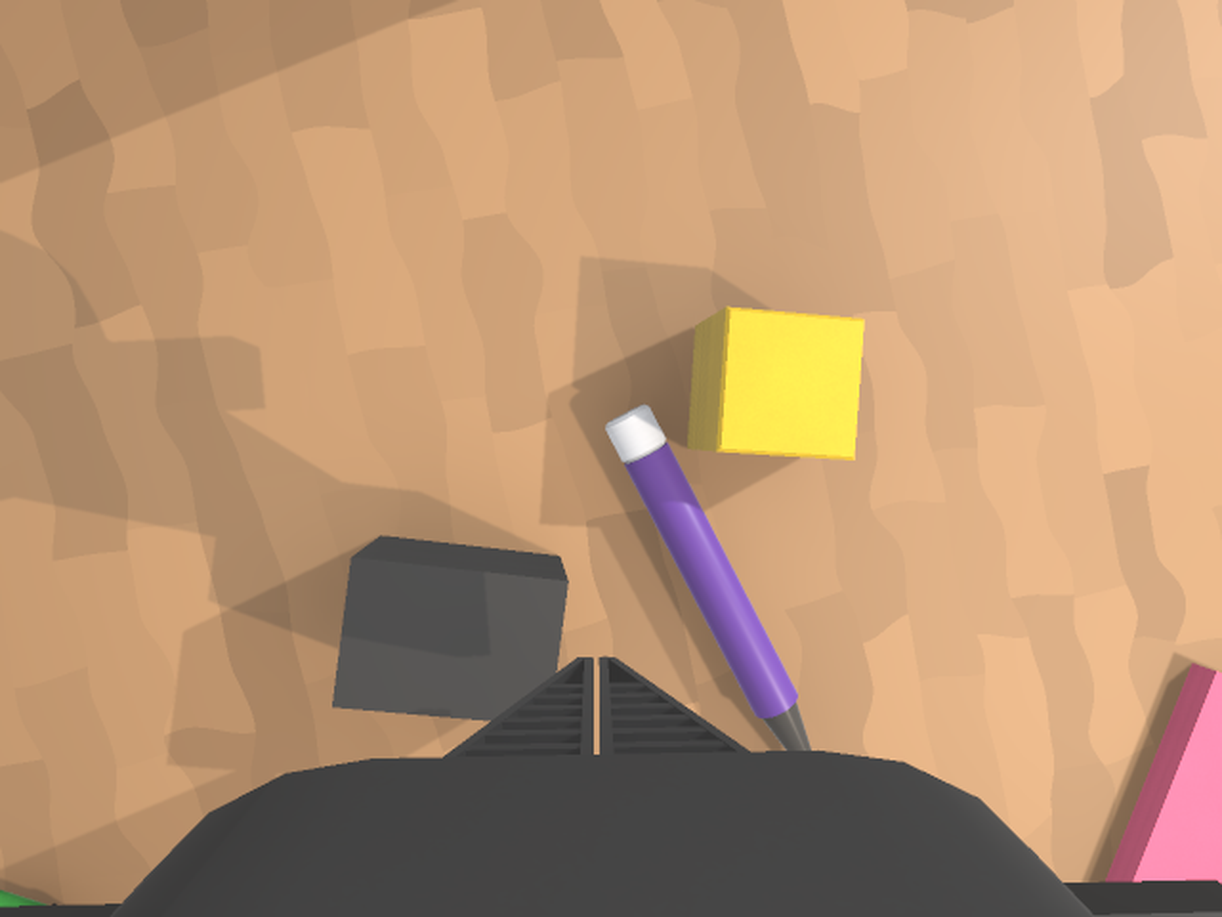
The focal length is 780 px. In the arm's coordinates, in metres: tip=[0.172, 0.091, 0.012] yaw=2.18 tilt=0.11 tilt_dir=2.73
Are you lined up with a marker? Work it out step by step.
Marker: pixel (709, 574)
Where the gripper would land: (574, 623)
Error right in the picture ≈ 0.034 m
Error up in the picture ≈ 0.014 m
Picture right, in the arm's axes = (cos(yaw), sin(yaw)) = (cos(2.18), sin(2.18)) = (-0.572, 0.820)
Picture up, in the arm's axes = (-sin(yaw), cos(yaw)) = (-0.820, -0.572)
Move = error right × picture right + error up × picture up = 0.034 × (-0.572, 0.820) + 0.014 × (-0.820, -0.572) = (-0.031, 0.020) m
New position = tip + move = (0.172, 0.091) + (-0.031, 0.020) = (0.141, 0.111) m
Length of the move = √((-0.031)² + 0.020²) = 0.037 m
Lined up (within 0.02 m)? 0.037 ≥ 0.02, so no
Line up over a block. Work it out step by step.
Block: pixel (447, 627)
Where the gripper would land: (574, 623)
Error right in the picture ≈ -0.029 m
Error up in the picture ≈ 0.009 m
Picture right, in the arm's axes = (cos(yaw), sin(yaw)) = (cos(2.18), sin(2.18)) = (-0.572, 0.820)
Picture up, in the arm's axes = (-sin(yaw), cos(yaw)) = (-0.820, -0.572)
Move = error right × picture right + error up × picture up = -0.029 × (-0.572, 0.820) + 0.009 × (-0.820, -0.572) = (0.009, -0.029) m
New position = tip + move = (0.172, 0.091) + (0.009, -0.029) = (0.181, 0.062) m
Length of the move = √(0.009² + (-0.029)²) = 0.030 m
Lined up before moving (within 0.02 m)? 0.030 ≥ 0.02, so no
